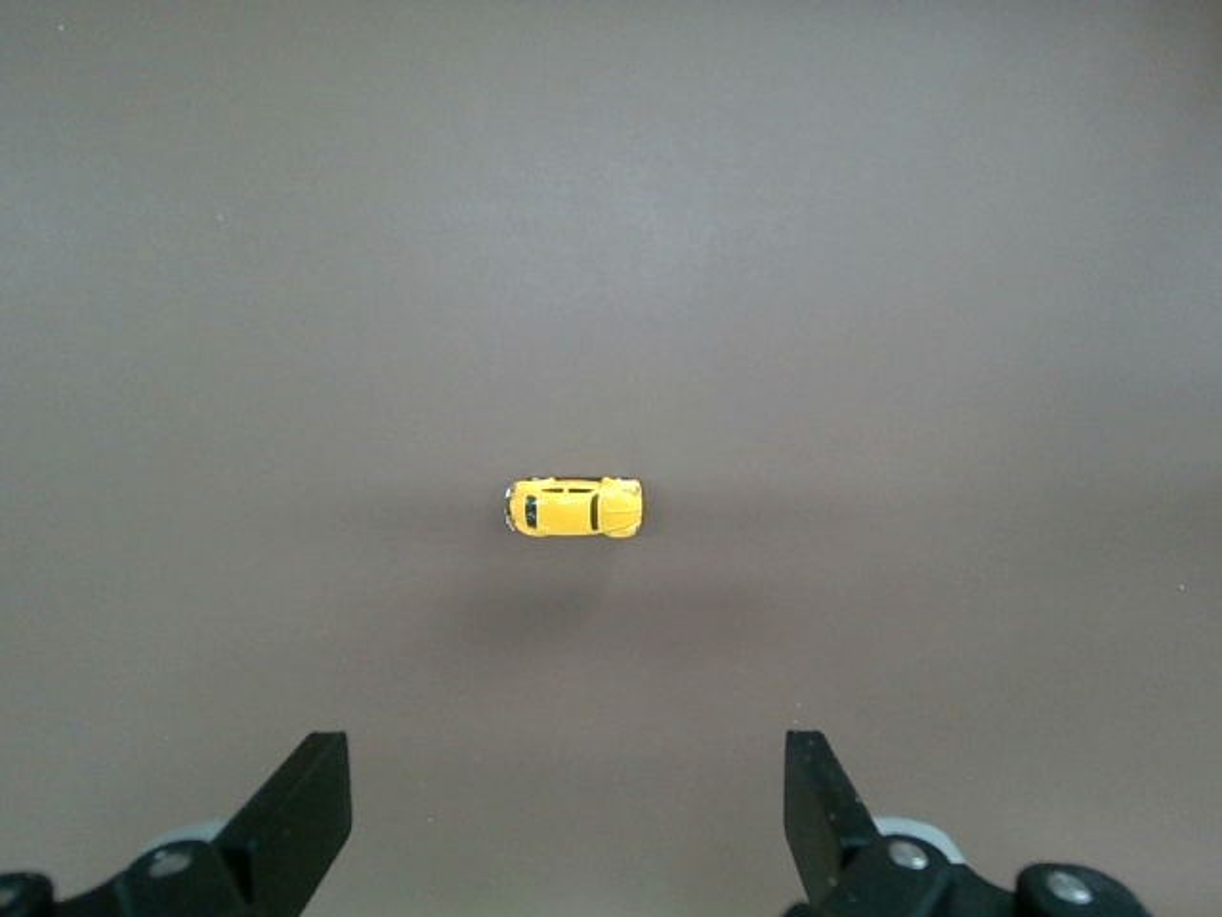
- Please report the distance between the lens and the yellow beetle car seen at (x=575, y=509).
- Estimated at 57cm.
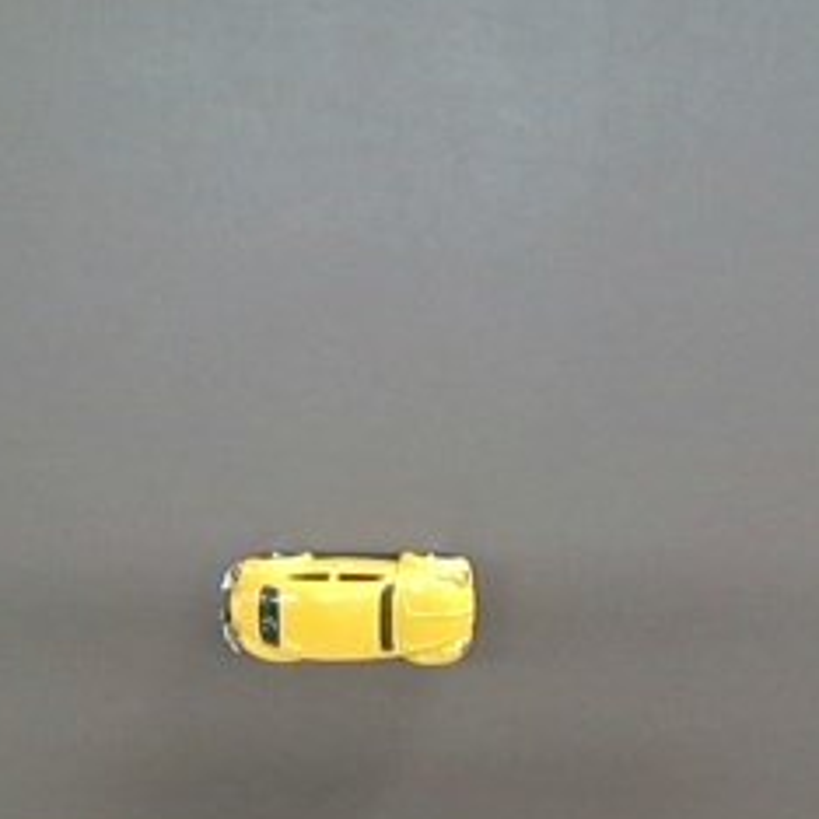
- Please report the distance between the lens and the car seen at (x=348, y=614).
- Estimated at 57cm.
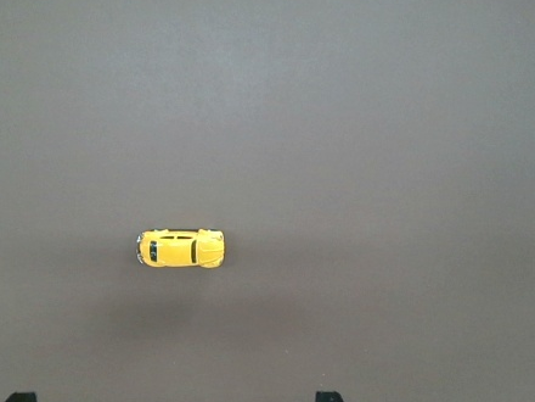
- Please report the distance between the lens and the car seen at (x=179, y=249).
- Estimated at 57cm.
